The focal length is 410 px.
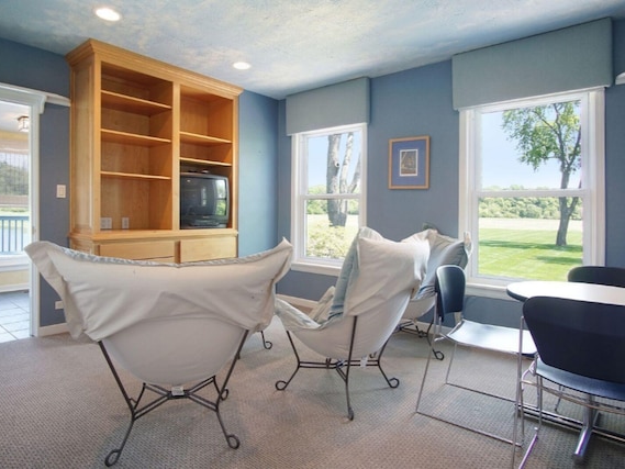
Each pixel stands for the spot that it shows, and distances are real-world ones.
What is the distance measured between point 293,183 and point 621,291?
3.49 metres

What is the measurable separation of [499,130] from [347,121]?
4.91 ft

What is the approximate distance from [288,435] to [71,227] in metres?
2.82

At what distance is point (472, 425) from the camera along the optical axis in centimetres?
213

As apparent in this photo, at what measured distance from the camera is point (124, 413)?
220cm

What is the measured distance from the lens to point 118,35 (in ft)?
10.6

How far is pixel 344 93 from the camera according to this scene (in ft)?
14.2

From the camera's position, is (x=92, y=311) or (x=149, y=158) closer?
(x=92, y=311)

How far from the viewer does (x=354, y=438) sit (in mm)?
1984

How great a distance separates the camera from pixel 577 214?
3.17 metres

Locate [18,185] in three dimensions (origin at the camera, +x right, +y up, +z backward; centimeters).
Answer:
(-410, 69, -565)

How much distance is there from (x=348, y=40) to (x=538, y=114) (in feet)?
5.46

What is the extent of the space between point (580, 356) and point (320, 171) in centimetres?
363

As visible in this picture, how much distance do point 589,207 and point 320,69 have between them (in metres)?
2.61

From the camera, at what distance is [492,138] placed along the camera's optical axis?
141 inches

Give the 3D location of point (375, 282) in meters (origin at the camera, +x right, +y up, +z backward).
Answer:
(0.32, -0.24, -2.07)

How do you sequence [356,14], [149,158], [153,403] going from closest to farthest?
[153,403], [356,14], [149,158]

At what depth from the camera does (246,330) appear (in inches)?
71.4

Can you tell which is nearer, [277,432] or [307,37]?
[277,432]

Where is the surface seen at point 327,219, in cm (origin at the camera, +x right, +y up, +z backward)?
(18, 18, -476)

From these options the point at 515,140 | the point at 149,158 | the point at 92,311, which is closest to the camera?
the point at 92,311

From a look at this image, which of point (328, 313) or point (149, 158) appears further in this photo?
point (149, 158)

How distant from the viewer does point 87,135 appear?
3468mm
